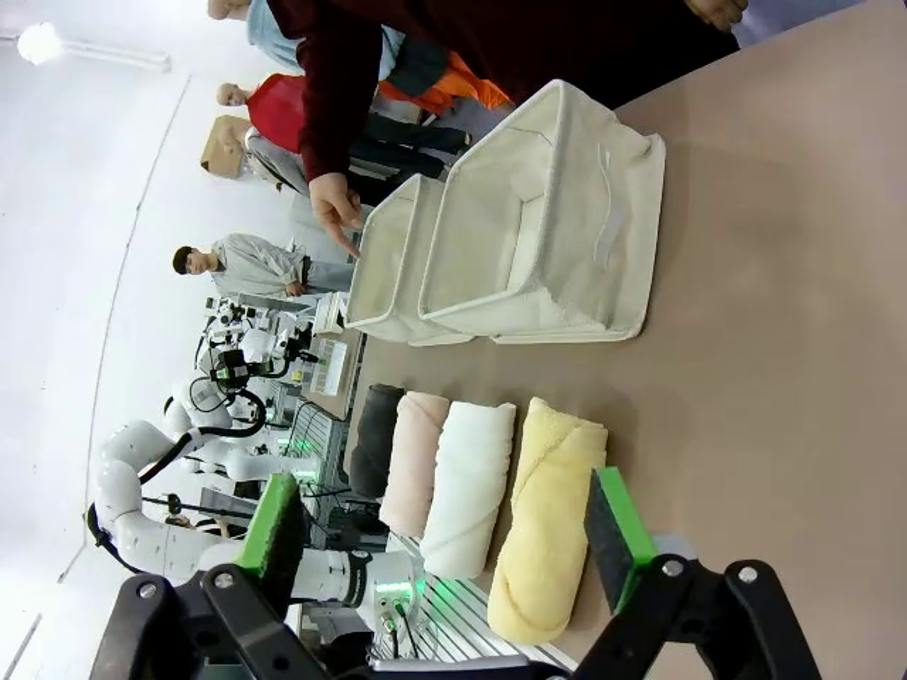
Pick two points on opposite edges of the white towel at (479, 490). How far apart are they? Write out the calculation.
Actual size: about 7.8 cm
Endpoints: (436, 483), (503, 495)
Apparent size = sqrt((503 - 436)^2 + (495 - 483)^2) = 68 px
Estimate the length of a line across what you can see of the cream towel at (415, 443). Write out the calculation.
Actual size: about 20.8 cm
Endpoints: (399, 532), (425, 395)
Apparent size = sqrt((425 - 399)^2 + (532 - 395)^2) = 139 px
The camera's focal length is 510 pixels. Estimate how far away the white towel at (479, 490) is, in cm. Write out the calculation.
Depth = focal length * actual size / apparent size = 510 * 7.8 / 68 = 58.5 cm
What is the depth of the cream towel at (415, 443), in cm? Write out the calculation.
Depth = focal length * actual size / apparent size = 510 * 20.8 / 139 = 76.3 cm
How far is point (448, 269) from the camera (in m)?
0.669
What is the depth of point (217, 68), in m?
4.366
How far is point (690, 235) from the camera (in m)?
0.422
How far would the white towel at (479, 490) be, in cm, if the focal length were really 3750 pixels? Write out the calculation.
Depth = focal length * actual size / apparent size = 3750 * 7.8 / 68 = 430.1 cm
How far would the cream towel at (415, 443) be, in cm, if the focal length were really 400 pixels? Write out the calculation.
Depth = focal length * actual size / apparent size = 400 * 20.8 / 139 = 59.9 cm
